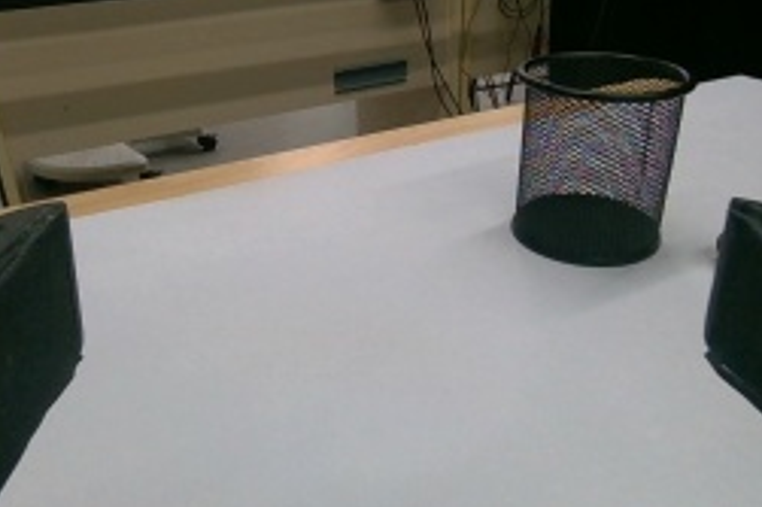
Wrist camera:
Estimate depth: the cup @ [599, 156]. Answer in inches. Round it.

13 inches from the camera.

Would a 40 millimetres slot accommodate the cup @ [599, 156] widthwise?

No.

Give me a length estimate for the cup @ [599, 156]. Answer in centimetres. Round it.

About 12 centimetres.

